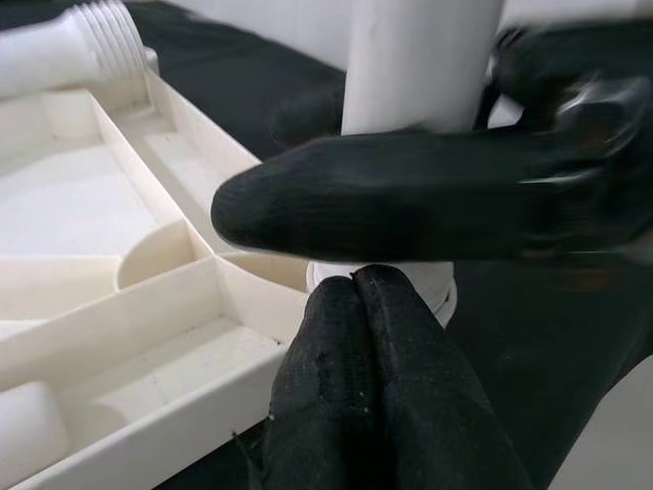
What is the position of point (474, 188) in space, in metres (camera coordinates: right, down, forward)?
(0.024, -0.009, 0.069)

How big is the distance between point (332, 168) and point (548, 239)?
0.130 ft

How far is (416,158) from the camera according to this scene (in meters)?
0.073

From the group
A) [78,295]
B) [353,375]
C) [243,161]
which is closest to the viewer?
[353,375]

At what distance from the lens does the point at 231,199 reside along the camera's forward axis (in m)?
0.075

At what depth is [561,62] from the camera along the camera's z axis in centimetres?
7.7

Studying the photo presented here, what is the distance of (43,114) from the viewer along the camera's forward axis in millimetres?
263

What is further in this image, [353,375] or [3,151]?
[3,151]

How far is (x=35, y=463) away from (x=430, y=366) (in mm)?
102

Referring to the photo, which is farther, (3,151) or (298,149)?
(3,151)

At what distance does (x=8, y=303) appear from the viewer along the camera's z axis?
0.152 m

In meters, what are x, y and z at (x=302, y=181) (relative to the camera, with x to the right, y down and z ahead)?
(-0.005, -0.011, 0.072)

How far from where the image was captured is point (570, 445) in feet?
0.449

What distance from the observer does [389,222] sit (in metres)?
0.070

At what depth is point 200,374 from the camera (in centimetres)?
14.6

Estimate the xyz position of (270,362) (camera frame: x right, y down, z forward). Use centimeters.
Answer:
(-1.6, 3.2, 11.1)

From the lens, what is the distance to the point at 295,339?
0.253 feet

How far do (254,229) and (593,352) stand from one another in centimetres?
15.1

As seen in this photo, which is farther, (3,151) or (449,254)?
(3,151)

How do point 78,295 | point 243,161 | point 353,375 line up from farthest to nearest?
point 243,161
point 78,295
point 353,375

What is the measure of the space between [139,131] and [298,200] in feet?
0.853

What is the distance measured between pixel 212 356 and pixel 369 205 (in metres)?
0.106

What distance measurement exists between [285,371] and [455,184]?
42 mm
